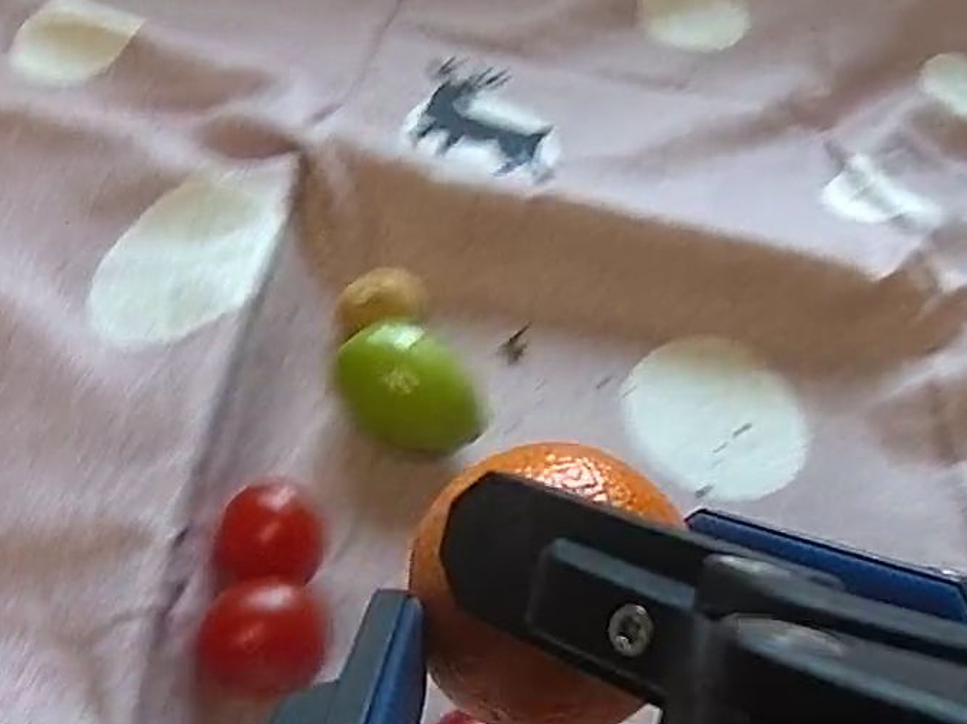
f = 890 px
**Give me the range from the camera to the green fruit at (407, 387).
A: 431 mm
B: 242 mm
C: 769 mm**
B: 242 mm

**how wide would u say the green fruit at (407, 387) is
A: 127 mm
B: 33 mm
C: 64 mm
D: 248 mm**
B: 33 mm

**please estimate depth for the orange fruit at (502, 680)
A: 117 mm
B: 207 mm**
A: 117 mm

